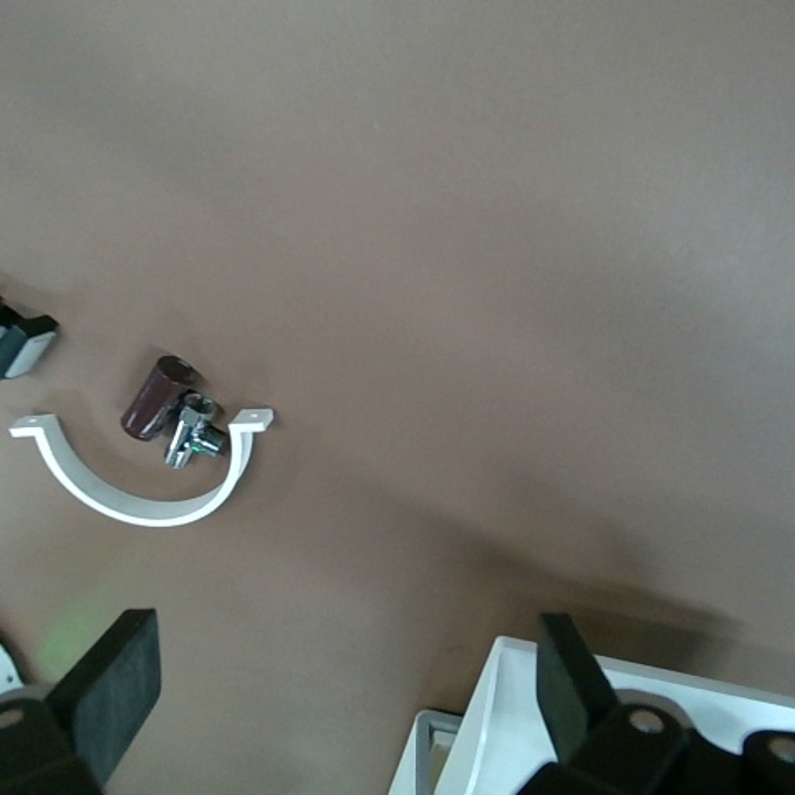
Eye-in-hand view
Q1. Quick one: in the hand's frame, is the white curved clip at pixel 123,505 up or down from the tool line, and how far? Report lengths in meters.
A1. 0.049 m down

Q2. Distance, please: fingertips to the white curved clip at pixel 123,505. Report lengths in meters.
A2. 0.402 m

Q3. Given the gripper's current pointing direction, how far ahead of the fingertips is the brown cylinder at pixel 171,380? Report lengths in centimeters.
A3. 28.7 cm

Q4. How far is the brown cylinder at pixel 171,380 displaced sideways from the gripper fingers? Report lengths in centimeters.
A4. 14.0 cm left

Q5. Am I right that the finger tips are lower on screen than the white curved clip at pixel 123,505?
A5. yes

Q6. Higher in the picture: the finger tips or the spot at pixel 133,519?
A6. the spot at pixel 133,519

